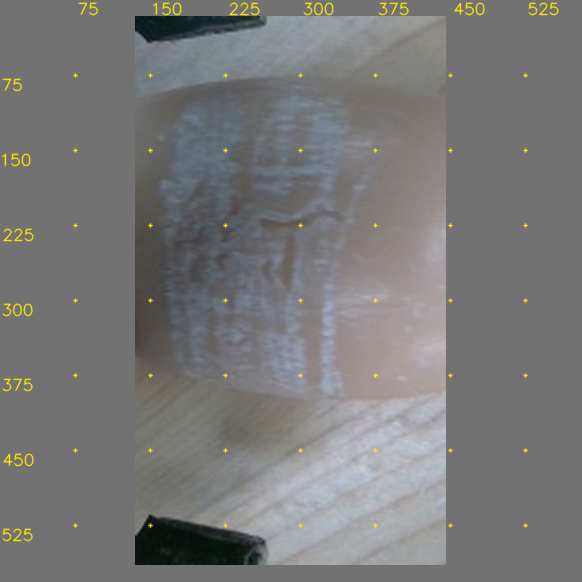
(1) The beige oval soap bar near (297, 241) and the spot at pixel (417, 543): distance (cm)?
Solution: 7.3 cm.
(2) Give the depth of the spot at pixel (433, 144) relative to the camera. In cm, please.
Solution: 7.2 cm.
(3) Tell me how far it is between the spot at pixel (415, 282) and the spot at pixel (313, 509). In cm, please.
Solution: 6.5 cm.
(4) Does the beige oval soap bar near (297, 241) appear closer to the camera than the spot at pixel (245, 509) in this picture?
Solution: Yes.
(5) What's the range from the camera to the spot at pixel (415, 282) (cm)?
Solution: 7.0 cm.
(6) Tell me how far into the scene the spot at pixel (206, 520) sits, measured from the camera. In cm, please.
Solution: 11.9 cm.
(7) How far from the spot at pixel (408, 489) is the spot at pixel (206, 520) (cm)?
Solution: 4.8 cm.
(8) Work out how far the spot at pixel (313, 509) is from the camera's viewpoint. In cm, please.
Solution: 11.2 cm.
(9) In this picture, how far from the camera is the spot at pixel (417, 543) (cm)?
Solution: 10.7 cm.
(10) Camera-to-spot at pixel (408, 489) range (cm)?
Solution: 10.6 cm.
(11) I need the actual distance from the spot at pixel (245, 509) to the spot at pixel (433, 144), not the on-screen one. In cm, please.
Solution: 9.0 cm.
